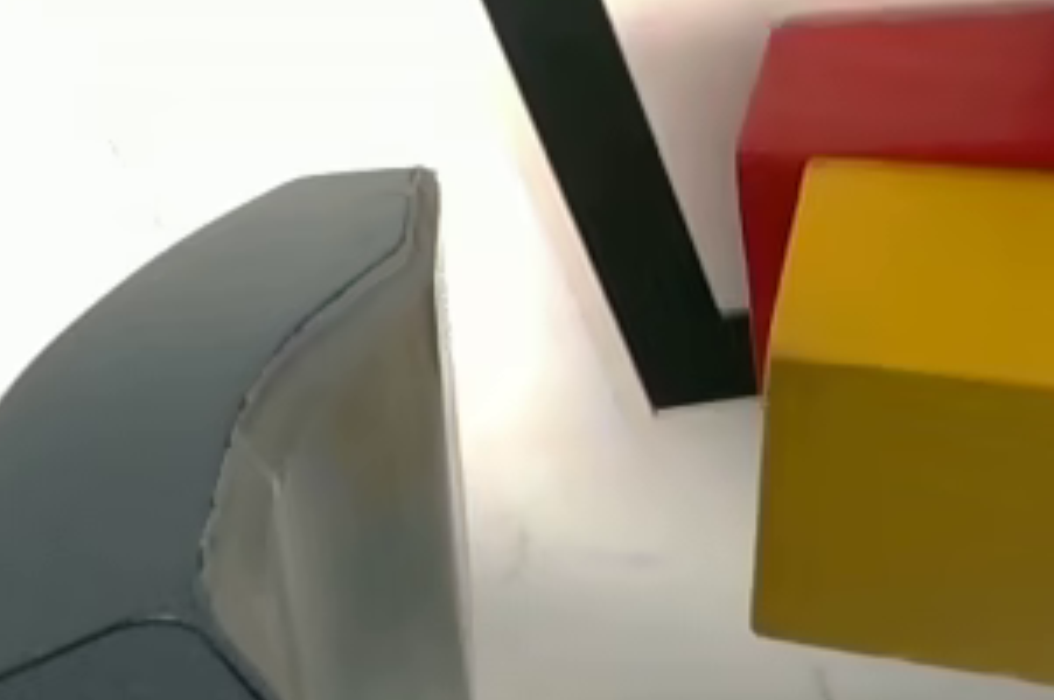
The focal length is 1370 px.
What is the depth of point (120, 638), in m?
0.073
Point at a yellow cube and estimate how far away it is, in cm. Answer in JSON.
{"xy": [982, 407], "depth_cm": 13.1}
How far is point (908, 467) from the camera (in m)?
0.137
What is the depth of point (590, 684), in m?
0.292
